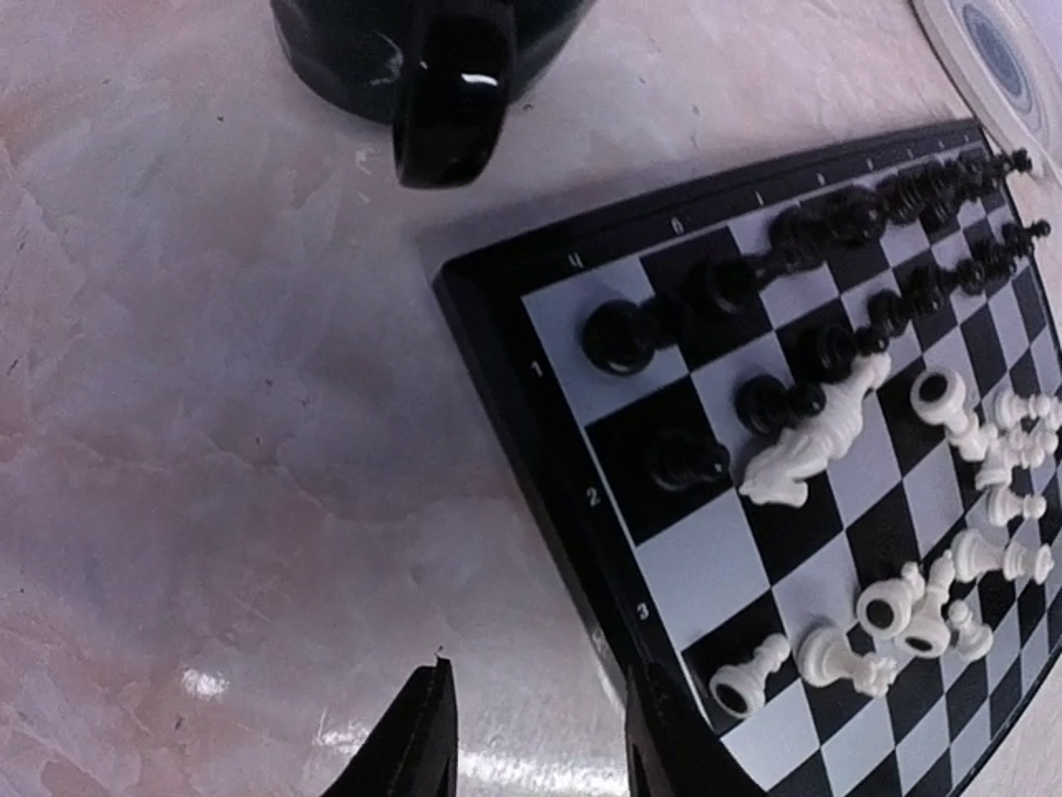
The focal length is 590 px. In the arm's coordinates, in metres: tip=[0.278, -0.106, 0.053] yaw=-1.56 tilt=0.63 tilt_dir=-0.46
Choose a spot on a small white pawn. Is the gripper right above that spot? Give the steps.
Small white pawn: at (739, 684)
Where the gripper would land: (480, 622)
Gap right in the picture ≈ 0.061 m
Gap up in the picture ≈ -0.020 m
Picture right, in the arm's axes = (cos(yaw), sin(yaw)) = (cos(-1.56), sin(-1.56)) = (0.011, -1.000)
Picture up, in the arm's axes = (-sin(yaw), cos(yaw)) = (1.000, 0.011)
Move = gap right · picture right + gap up · picture up = 0.061 · (0.011, -1.000) + (-0.020) · (1.000, 0.011) = (-0.019, -0.061) m
Goal = tip + move = (0.278, -0.106) + (-0.019, -0.061) = (0.259, -0.167) m
Distance to move = √((-0.019)² + (-0.061)²) = 0.064 m
Lined up (within 0.02 m)? 0.064 ≥ 0.02, so no
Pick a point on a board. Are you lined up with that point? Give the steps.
Board: at (687, 576)
Where the gripper would land: (480, 622)
Gap right in the picture ≈ 0.049 m
Gap up in the picture ≈ 0.010 m
Picture right, in the arm's axes = (cos(yaw), sin(yaw)) = (cos(-1.56), sin(-1.56)) = (0.011, -1.000)
Picture up, in the arm's axes = (-sin(yaw), cos(yaw)) = (1.000, 0.011)
Move = gap right · picture right + gap up · picture up = 0.049 · (0.011, -1.000) + 0.010 · (1.000, 0.011) = (0.011, -0.049) m
Goal = tip + move = (0.278, -0.106) + (0.011, -0.049) = (0.289, -0.155) m
Distance to move = √(0.011² + (-0.049)²) = 0.050 m
Lined up (within 0.02 m)? 0.050 ≥ 0.02, so no
